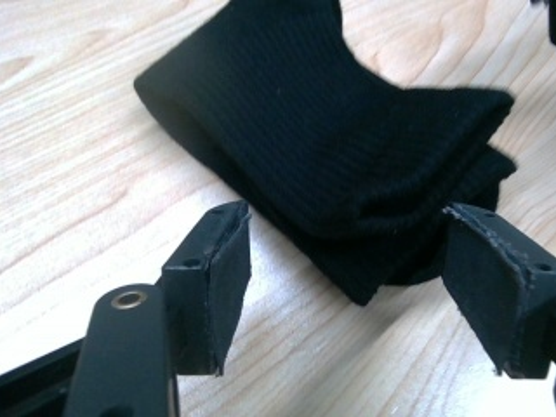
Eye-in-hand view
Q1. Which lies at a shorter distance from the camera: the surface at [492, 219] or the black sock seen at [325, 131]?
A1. The surface at [492, 219].

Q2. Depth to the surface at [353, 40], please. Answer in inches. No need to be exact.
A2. 8 in.

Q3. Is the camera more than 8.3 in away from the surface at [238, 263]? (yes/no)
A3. No.

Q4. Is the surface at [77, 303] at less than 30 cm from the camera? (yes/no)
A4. Yes.

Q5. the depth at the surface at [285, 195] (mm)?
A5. 122 mm.

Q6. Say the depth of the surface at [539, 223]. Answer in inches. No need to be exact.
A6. 5 in.

